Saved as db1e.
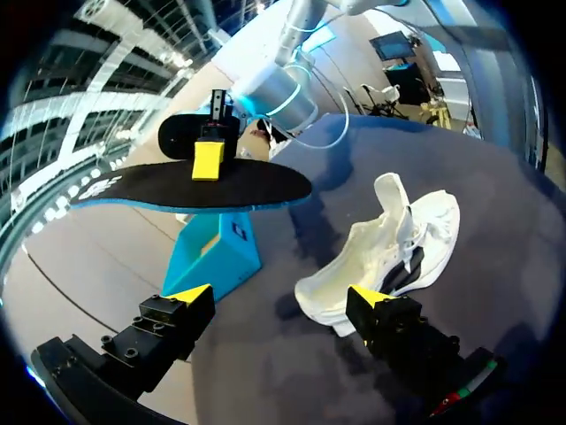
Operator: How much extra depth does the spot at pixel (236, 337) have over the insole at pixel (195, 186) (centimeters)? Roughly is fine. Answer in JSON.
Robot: {"value_cm": 23}
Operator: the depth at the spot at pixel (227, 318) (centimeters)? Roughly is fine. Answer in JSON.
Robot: {"value_cm": 42}
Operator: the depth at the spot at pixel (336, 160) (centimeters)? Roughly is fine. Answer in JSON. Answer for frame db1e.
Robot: {"value_cm": 57}
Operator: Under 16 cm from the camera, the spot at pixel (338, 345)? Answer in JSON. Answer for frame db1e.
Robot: {"value": false}
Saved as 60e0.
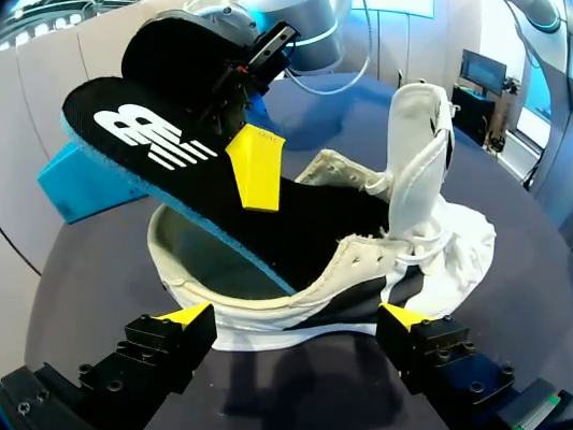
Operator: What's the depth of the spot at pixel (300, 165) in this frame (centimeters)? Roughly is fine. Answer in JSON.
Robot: {"value_cm": 34}
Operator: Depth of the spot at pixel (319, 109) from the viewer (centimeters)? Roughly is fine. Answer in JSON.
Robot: {"value_cm": 51}
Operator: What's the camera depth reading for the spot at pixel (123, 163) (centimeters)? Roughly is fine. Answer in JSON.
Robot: {"value_cm": 6}
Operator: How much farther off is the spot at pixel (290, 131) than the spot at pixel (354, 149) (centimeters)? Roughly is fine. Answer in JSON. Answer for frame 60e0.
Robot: {"value_cm": 7}
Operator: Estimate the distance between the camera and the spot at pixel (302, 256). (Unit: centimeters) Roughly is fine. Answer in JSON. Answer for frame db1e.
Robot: {"value_cm": 41}
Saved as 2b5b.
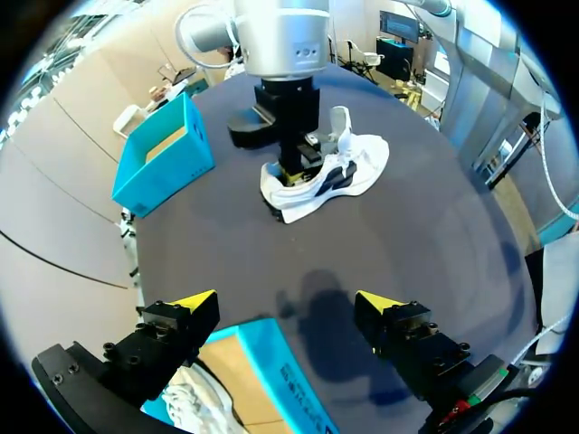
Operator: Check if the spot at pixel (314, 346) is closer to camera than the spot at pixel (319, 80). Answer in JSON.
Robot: {"value": true}
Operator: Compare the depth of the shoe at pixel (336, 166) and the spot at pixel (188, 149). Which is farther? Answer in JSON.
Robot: {"value": "spot at pixel (188, 149)"}
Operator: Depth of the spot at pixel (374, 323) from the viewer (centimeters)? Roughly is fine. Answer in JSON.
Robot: {"value_cm": 8}
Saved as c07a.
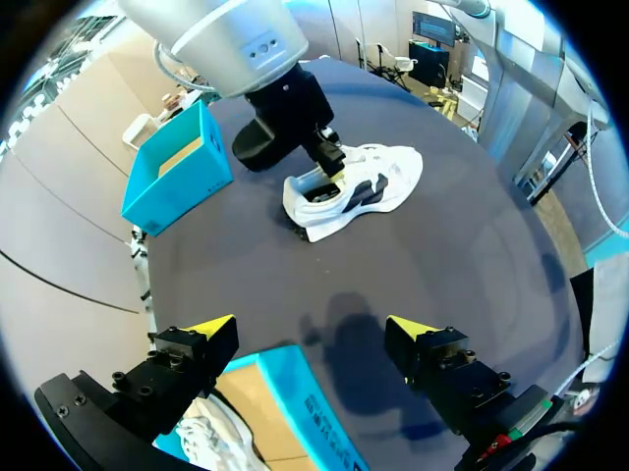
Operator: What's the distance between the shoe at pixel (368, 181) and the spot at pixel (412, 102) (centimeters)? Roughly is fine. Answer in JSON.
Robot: {"value_cm": 46}
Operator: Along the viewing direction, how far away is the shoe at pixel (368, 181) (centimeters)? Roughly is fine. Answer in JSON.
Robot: {"value_cm": 32}
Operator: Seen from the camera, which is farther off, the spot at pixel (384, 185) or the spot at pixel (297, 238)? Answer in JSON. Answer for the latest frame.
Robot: {"value": "spot at pixel (297, 238)"}
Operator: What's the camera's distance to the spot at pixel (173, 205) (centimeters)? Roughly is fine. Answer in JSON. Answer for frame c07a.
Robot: {"value_cm": 44}
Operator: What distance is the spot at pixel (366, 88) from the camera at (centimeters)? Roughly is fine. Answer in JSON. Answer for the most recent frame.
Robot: {"value_cm": 57}
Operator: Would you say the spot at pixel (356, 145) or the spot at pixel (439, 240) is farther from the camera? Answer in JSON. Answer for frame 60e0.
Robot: {"value": "spot at pixel (356, 145)"}
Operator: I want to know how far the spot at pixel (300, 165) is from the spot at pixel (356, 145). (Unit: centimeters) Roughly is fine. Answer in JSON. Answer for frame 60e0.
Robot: {"value_cm": 11}
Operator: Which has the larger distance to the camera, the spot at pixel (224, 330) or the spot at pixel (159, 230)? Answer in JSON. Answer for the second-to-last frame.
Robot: {"value": "spot at pixel (159, 230)"}
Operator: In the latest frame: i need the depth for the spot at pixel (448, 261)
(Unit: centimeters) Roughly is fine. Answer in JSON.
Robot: {"value_cm": 31}
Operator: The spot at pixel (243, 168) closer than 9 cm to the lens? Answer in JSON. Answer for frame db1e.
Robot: {"value": false}
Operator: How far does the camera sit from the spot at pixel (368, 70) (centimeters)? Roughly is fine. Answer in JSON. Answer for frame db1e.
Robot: {"value_cm": 165}
